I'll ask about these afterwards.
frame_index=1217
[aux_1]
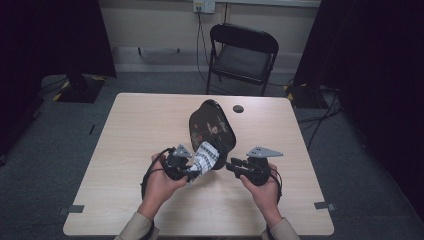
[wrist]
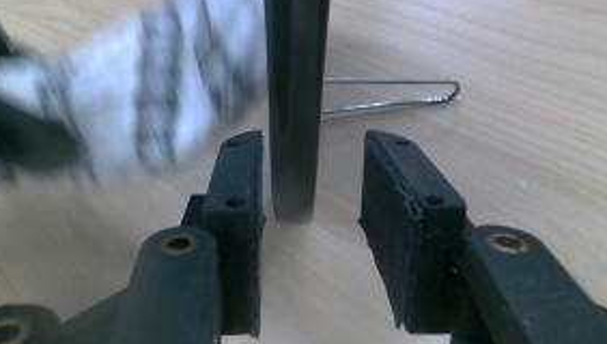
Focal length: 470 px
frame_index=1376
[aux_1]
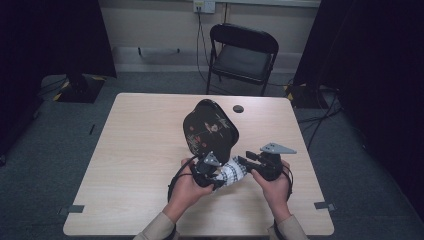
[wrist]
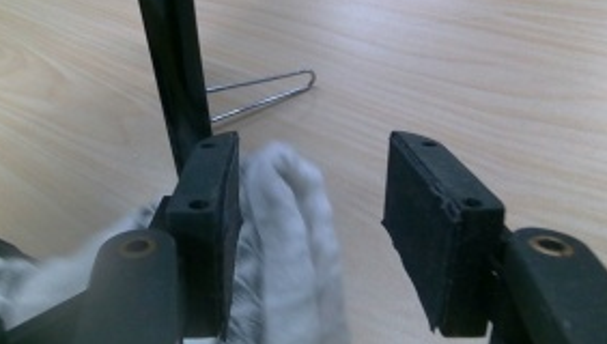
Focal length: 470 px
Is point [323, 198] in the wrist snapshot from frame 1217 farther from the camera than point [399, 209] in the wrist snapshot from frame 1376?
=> yes
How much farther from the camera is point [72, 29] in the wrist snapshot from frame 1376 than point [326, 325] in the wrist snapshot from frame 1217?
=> 16.2 centimeters
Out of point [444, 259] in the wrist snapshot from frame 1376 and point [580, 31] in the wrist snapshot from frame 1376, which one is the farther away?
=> point [580, 31] in the wrist snapshot from frame 1376
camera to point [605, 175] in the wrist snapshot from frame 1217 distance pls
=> 20.0 centimeters
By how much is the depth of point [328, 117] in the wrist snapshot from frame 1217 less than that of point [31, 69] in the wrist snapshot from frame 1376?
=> 7.2 centimeters
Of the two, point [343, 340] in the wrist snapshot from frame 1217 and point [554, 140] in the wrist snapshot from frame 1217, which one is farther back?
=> point [554, 140] in the wrist snapshot from frame 1217
